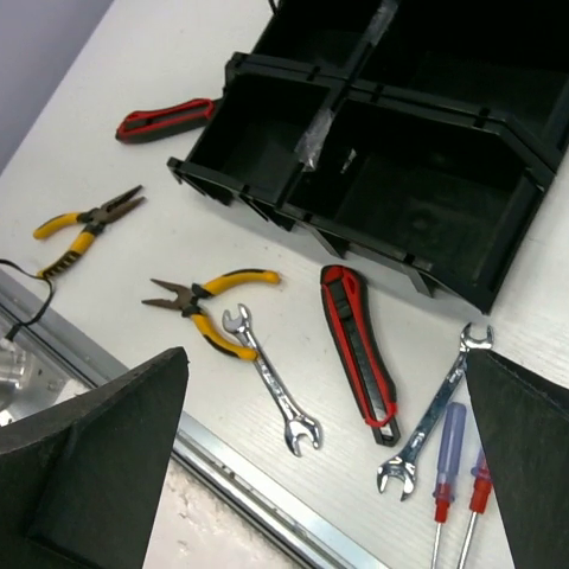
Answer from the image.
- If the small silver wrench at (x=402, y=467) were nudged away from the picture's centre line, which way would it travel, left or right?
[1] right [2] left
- 1
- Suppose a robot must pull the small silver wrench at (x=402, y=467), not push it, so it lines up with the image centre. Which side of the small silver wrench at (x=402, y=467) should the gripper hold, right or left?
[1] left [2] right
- 1
